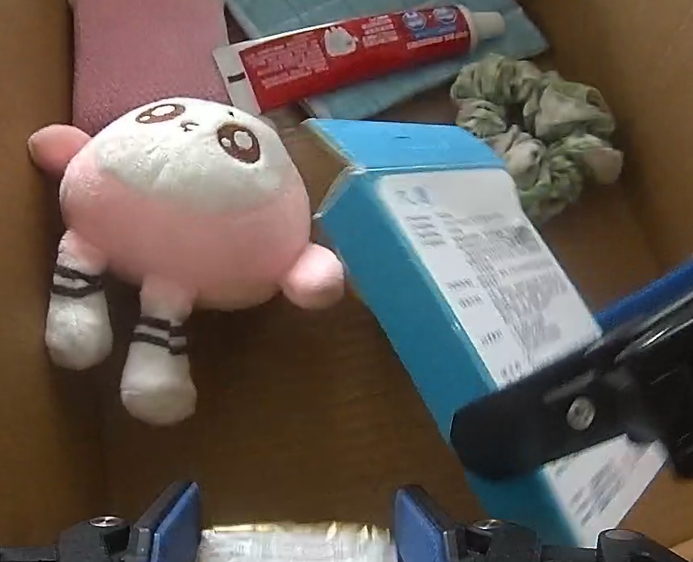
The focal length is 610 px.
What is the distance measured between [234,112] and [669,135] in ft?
0.582

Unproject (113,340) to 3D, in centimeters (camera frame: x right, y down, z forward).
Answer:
(-8.5, 2.1, 20.9)

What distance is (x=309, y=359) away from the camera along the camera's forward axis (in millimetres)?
231

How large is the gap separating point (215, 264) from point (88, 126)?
11.3cm

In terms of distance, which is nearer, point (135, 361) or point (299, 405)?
point (135, 361)

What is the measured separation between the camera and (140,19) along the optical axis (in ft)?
0.896

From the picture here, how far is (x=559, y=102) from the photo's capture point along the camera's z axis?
0.251 metres

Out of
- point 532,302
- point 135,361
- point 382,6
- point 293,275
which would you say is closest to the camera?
point 532,302

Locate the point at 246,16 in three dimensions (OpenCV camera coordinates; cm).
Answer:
(-5.2, -14.7, 30.9)

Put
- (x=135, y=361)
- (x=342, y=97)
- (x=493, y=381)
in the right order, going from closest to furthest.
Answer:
(x=493, y=381), (x=135, y=361), (x=342, y=97)

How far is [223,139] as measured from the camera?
19.9 cm

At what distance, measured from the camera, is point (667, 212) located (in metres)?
0.239

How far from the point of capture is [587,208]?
0.864 ft

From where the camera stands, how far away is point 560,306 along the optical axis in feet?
0.521

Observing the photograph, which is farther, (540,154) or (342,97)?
(342,97)

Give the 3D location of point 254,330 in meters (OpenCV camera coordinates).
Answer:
(-0.036, 0.019, 0.234)

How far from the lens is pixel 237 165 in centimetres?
19.4

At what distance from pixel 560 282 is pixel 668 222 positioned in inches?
4.43

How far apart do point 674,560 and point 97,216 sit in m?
0.187

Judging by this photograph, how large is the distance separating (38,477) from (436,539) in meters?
0.124

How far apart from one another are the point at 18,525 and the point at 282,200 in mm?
132

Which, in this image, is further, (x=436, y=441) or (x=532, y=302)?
(x=436, y=441)

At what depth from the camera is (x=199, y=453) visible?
8.43 inches
